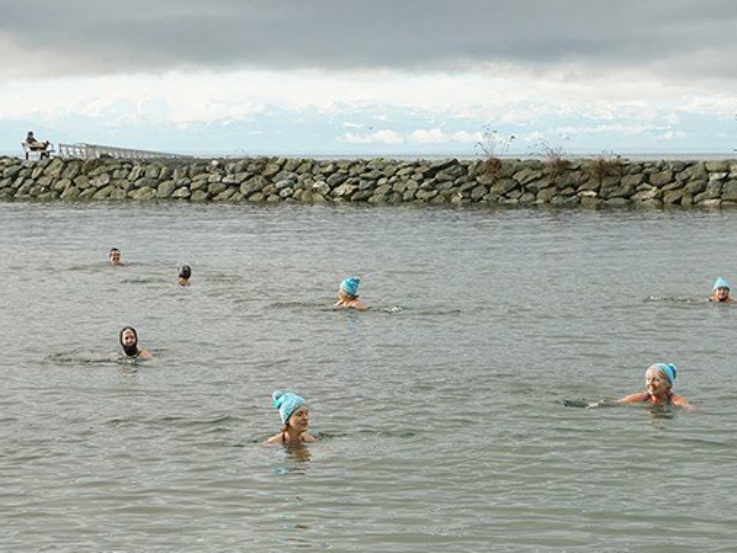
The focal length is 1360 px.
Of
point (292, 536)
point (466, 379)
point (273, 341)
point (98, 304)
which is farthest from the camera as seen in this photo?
point (98, 304)

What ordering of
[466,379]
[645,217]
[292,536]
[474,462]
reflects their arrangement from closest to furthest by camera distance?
[292,536]
[474,462]
[466,379]
[645,217]

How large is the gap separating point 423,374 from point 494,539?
9847 mm

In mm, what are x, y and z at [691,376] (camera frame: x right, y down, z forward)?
(5267, 1627, 22278)

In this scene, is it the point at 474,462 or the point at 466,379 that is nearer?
the point at 474,462

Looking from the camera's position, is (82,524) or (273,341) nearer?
(82,524)

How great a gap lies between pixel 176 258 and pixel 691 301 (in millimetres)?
19387

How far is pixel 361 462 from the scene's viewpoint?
641 inches

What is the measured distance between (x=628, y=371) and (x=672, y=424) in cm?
460

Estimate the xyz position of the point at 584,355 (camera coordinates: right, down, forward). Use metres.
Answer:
(3.90, 1.43, 24.58)

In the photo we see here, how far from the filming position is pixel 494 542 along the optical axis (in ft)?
42.2

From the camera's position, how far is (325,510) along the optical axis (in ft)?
46.2

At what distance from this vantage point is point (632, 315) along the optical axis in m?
30.4

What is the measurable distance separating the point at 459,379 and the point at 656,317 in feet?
29.8

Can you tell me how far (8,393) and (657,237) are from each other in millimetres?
34041

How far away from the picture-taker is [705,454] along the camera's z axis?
16.4 meters

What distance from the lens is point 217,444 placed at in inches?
686

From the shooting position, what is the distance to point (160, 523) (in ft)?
44.8

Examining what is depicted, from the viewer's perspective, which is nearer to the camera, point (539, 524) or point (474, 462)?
point (539, 524)

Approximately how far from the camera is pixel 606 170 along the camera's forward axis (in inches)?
2923

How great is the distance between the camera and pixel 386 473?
1567cm

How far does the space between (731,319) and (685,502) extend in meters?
16.1

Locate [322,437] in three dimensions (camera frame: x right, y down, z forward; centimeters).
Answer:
(-60, 209, 1768)
